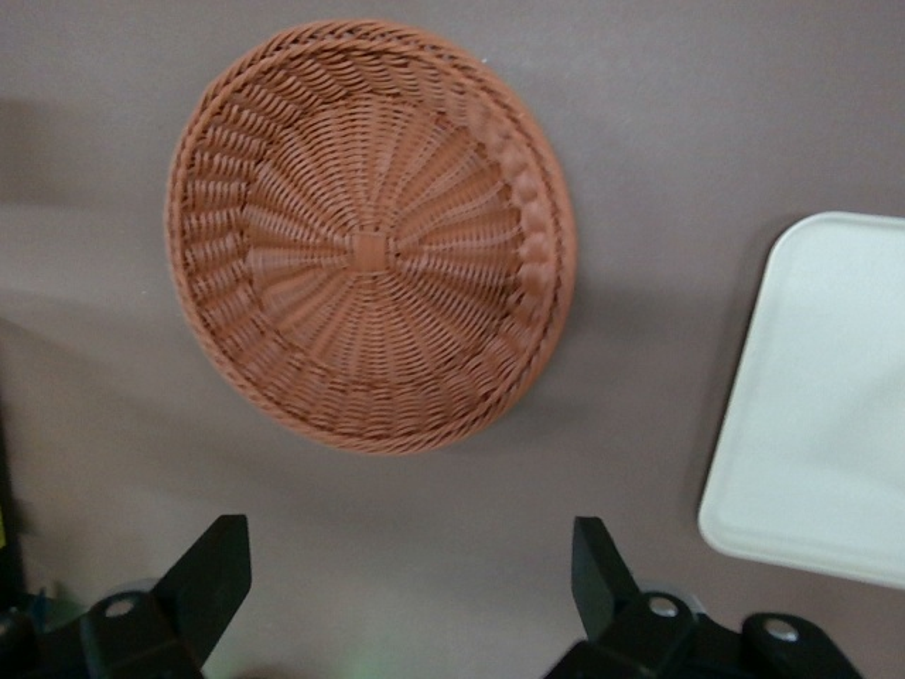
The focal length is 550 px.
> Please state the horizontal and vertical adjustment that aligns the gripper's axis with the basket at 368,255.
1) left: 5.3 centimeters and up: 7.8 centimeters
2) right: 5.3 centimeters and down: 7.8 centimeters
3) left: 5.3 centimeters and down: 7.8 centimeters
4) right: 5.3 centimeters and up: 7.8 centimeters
1
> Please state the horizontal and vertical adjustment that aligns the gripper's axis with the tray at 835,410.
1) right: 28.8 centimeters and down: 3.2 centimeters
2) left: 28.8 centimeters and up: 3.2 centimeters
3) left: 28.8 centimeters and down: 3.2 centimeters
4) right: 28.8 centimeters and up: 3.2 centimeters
1
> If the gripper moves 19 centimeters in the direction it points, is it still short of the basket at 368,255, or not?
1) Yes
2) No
1
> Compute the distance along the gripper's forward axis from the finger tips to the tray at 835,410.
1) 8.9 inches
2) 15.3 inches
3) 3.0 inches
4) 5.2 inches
1
